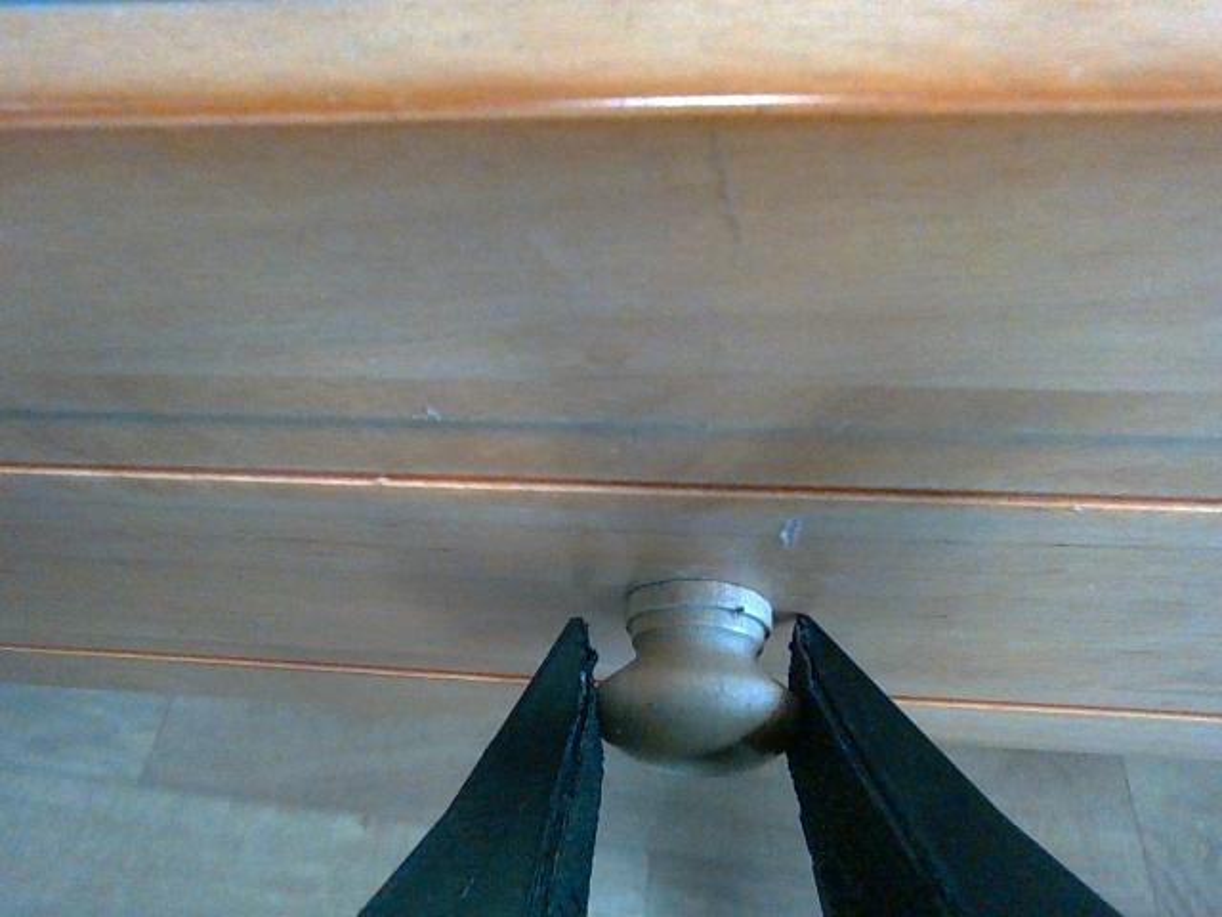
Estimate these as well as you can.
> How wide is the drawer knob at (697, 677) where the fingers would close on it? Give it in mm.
19 millimeters
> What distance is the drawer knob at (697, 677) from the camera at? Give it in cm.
8.5 centimeters
